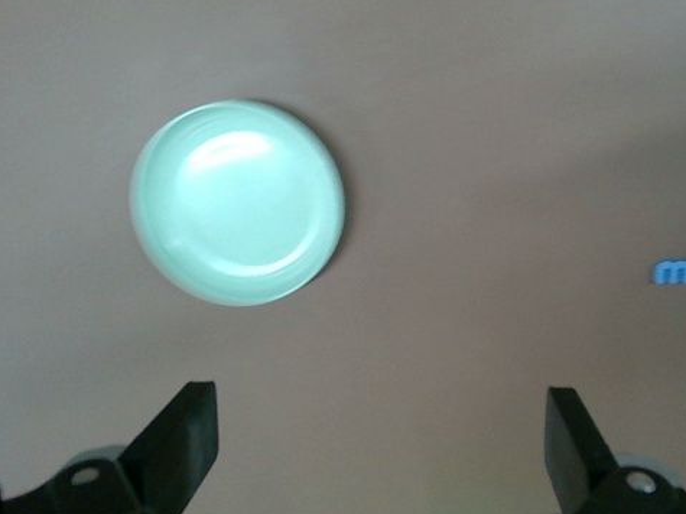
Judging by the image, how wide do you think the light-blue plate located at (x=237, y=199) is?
20.9 cm.

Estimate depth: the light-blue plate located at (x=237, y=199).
55.6 cm.

